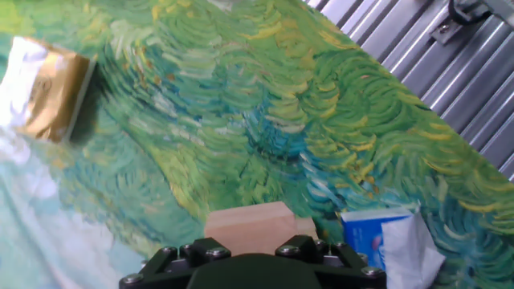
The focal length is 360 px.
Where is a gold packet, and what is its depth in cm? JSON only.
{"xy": [63, 77], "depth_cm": 50.0}
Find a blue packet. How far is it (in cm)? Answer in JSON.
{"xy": [363, 221], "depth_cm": 50.6}
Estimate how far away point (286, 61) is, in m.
0.545
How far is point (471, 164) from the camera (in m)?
0.542
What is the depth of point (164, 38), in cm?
54.9
